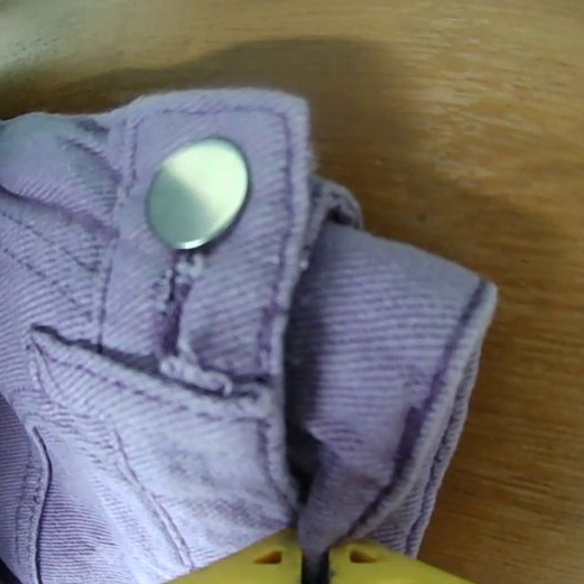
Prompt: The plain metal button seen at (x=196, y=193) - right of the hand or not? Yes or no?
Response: No.

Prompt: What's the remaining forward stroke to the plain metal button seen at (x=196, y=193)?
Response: Approx. 27 mm.

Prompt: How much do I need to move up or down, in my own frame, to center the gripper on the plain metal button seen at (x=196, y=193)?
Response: Up 64 mm.

